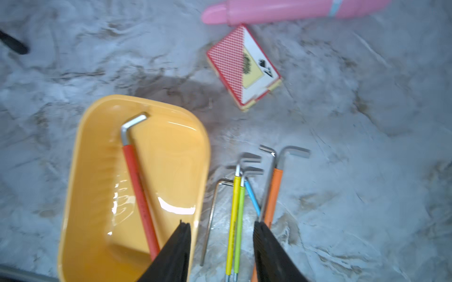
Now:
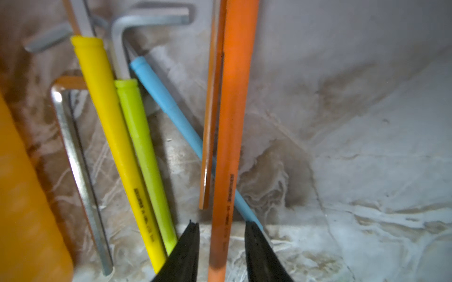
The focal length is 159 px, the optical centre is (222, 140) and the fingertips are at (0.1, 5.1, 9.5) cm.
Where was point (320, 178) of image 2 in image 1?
[302, 232]
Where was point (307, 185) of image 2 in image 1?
[296, 235]
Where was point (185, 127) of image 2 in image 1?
[255, 203]
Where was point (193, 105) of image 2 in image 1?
[258, 195]
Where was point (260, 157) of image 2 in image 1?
[279, 218]
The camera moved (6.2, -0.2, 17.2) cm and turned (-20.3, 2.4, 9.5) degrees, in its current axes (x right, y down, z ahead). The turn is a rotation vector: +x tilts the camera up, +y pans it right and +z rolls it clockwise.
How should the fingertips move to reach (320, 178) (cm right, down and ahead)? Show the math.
In image 1: (302, 232)
Lens distortion: small
Corrected for the turn = (302, 232) rotated by (20.3, -2.4, -9.5) degrees = (294, 155)
Disparity in x = 294 - 320 = -26 px
Pixels from centre = 294 - 222 = 72 px
Depth = (focal length * move right - pixels from centre * move ahead) / disparity = (159 * 6.2 - 72 * 17.2) / (-26) = (985.8 - 1238.4) / (-26) = -252.6 / (-26) = 9.7 cm
Right of the camera = (x - centre x) * depth / focal length = (320 - 222) * 9.7 / 159 = 6.0 cm
Down from the camera = (y - centre y) * depth / focal length = (178 - 140) * 9.7 / 159 = 2.3 cm
Offset = (right, down, depth) - fingertips = (6.0, 2.3, 9.7) - (0.1, 5.1, 9.5) = (5.9, -2.8, 0.2) cm
Between the fingers? no
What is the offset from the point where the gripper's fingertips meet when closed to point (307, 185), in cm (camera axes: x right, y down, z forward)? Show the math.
In image 1: (296, 235)
Lens distortion: small, but non-square pixels can throw off triangulation
Estimated depth ~ 9.2 cm
Right of the camera = (x - centre x) * depth / focal length = (307 - 222) * 9.2 / 159 = 4.9 cm
Down from the camera = (y - centre y) * depth / focal length = (185 - 140) * 9.2 / 159 = 2.6 cm
Offset = (right, down, depth) - fingertips = (4.9, 2.6, 9.2) - (0.1, 5.1, 9.5) = (4.8, -2.5, -0.3) cm
Between the fingers? no
